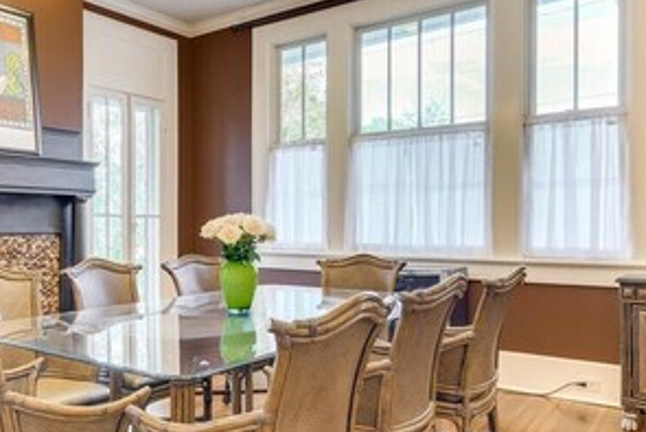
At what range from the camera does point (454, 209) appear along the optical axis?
489cm

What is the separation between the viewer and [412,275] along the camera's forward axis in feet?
14.4

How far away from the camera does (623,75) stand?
435cm

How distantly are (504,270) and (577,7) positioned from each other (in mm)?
1787

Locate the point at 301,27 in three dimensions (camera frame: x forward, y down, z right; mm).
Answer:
(5585, -1615, -226)

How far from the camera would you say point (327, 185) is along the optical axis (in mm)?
5459

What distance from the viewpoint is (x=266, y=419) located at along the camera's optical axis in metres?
1.50

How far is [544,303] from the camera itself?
453 centimetres

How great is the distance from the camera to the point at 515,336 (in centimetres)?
461

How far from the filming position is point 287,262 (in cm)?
564

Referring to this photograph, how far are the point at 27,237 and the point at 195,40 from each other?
9.79 ft

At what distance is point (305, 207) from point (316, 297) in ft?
7.49

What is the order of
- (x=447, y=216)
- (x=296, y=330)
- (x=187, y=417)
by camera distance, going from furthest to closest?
(x=447, y=216) > (x=187, y=417) > (x=296, y=330)

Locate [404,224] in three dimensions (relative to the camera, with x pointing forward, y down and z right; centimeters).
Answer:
(508, 8, 59)

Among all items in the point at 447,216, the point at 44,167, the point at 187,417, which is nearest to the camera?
the point at 187,417

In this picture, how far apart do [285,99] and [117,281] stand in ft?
9.71

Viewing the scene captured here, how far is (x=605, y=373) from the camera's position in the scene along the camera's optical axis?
4308 millimetres

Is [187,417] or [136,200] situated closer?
[187,417]

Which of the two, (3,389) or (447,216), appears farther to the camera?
(447,216)

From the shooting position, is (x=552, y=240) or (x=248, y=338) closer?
(x=248, y=338)

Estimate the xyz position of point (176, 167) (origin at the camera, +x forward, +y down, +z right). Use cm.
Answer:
(606, -46, -145)

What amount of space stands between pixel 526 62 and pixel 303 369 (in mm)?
3688

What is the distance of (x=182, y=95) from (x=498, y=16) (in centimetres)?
297
